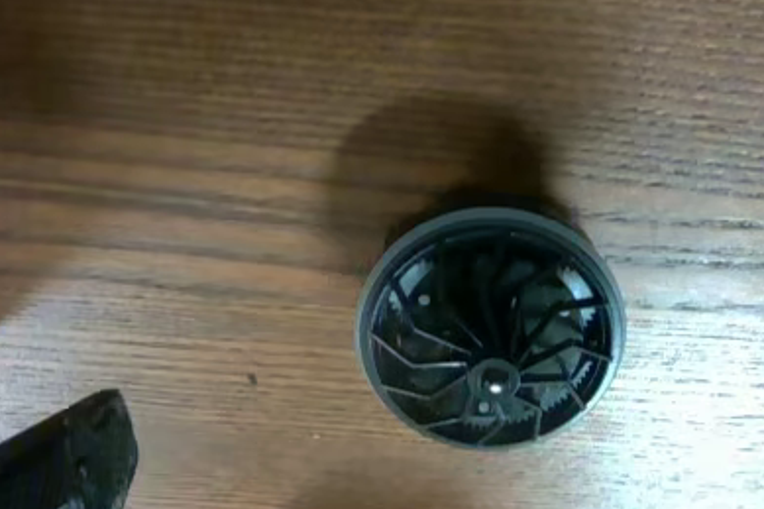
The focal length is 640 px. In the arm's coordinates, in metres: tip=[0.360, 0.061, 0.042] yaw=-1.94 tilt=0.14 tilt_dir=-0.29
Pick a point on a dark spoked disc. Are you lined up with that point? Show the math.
Dark spoked disc: at (491, 331)
Spot straight below the gripper: (441, 338)
Error right in the image ≈ 0.009 m
Error up in the image ≈ 0.001 m
Image right, in the arm's axes = (cos(yaw), sin(yaw)) = (cos(-1.94), sin(-1.94)) = (-0.361, -0.933)
Image up, in the arm's axes = (-sin(yaw), cos(yaw)) = (0.933, -0.361)
Move = error right × image right + error up × image up = 0.009 × (-0.361, -0.933) + 0.001 × (0.933, -0.361) = (-0.002, -0.009) m
New position = tip + move = (0.360, 0.061) + (-0.002, -0.009) = (0.358, 0.052) m
Distance to move = √((-0.002)² + (-0.009)²) = 0.009 m
Lined up (within 0.02 m)? 0.009 < 0.02, so yes
